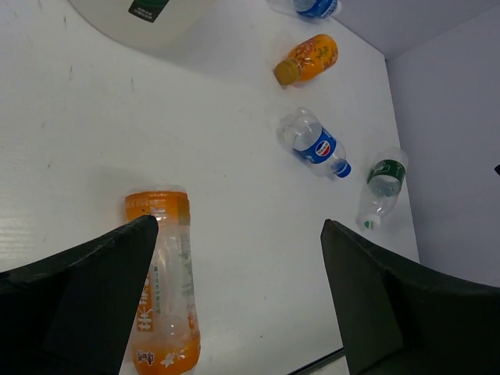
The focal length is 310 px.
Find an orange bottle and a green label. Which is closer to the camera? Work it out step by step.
Orange bottle: pixel (315, 55), depth: about 52.4 cm
Green label: pixel (393, 168), depth: about 65.7 cm
Depths: 52.4 < 65.7
Closer: orange bottle
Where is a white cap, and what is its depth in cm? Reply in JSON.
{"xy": [370, 220], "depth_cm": 62.6}
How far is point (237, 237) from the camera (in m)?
0.418
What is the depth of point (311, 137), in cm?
48.6
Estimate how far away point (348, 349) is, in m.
0.109
